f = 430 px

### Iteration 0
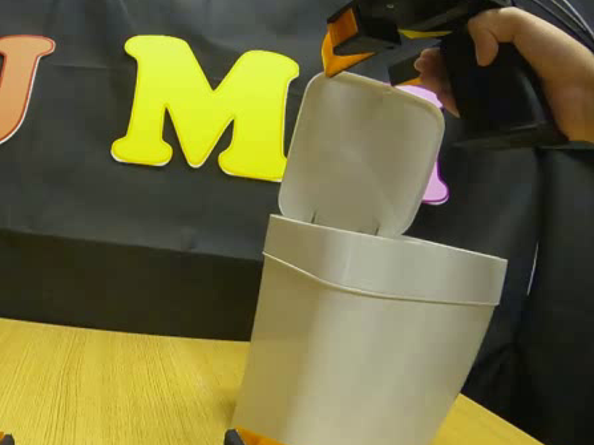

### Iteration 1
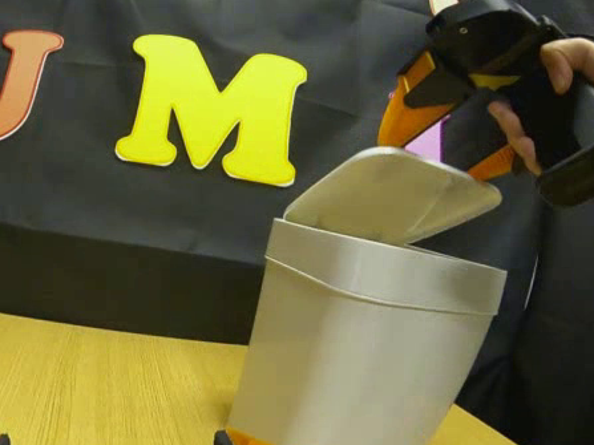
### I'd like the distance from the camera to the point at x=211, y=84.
75.1 centimetres

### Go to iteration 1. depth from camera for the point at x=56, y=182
61.5 centimetres

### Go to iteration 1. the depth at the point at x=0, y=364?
39.7 centimetres

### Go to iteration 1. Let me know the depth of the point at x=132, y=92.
68.8 centimetres

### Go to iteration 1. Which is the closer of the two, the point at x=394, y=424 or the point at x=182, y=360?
the point at x=394, y=424

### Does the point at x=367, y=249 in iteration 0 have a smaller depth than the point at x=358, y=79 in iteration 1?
yes

